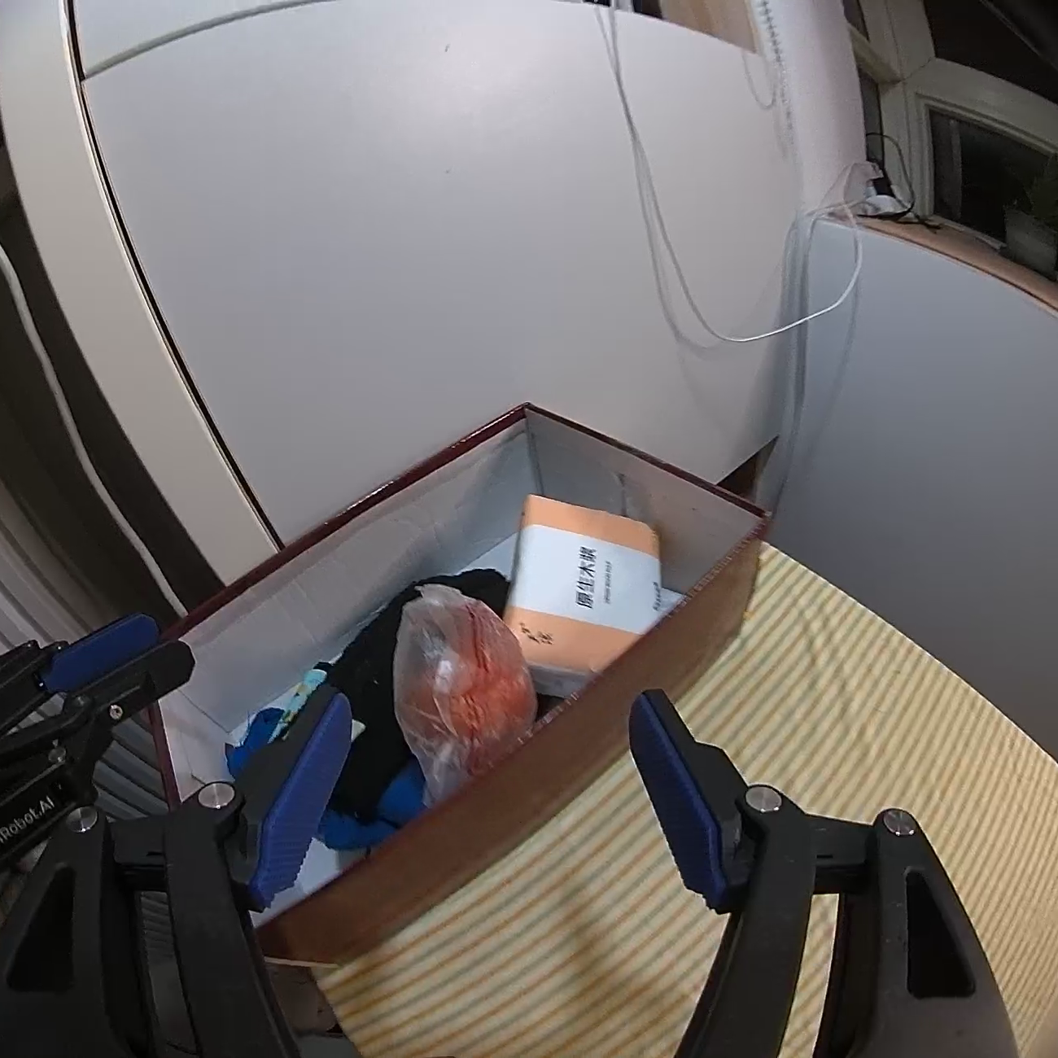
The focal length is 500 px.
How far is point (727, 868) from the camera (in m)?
0.060
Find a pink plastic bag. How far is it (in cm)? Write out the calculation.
Location: (465, 696)
Edge pixels: (424, 585), (488, 768)
Span in the image = √((488 − 424)² + (768 − 585)²) = 194 px
Actual span ≈ 7.2 cm
Depth = focal length × actual span ÷ span in the image = 500 × 7.2 ÷ 194 = 18.6 cm
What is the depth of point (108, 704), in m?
0.128
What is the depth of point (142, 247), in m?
0.153
